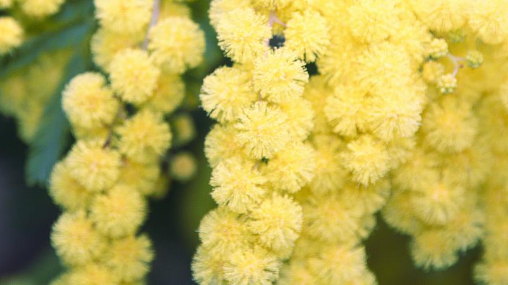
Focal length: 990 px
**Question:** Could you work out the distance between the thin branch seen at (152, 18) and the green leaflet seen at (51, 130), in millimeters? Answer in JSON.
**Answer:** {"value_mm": 21}

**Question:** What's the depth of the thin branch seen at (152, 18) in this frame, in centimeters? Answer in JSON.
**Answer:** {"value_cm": 12.5}

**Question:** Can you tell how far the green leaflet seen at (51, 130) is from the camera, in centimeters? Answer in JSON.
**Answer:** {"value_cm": 13.1}

